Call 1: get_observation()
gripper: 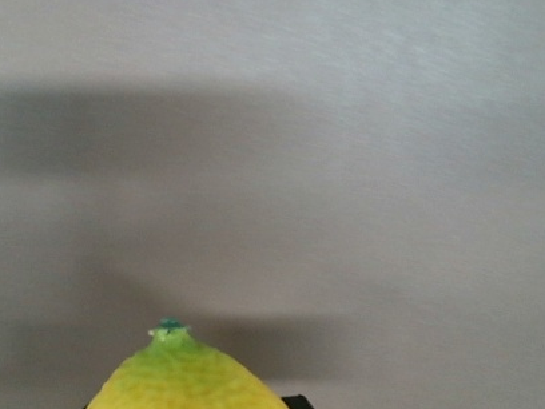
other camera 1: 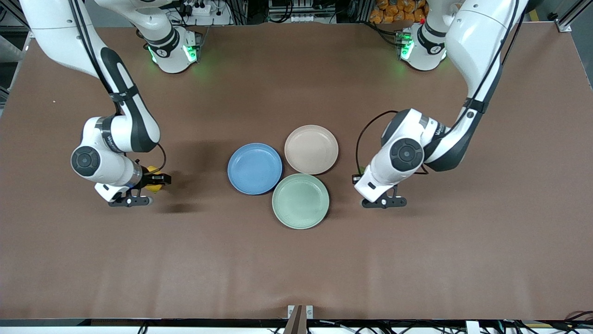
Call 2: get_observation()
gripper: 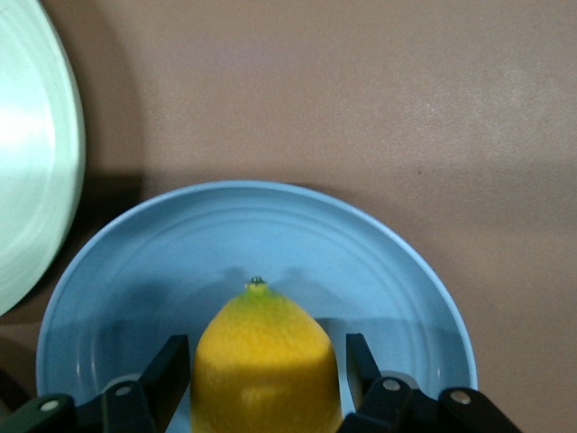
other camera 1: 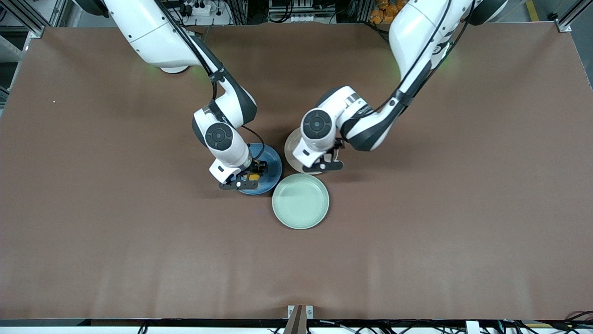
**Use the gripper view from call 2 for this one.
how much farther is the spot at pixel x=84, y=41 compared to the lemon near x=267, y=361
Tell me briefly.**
0.041 meters.

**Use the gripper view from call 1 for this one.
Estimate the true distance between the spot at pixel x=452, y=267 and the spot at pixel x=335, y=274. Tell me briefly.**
~0.044 meters

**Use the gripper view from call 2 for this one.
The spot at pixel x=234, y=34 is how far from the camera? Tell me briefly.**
About 0.154 meters from the camera.

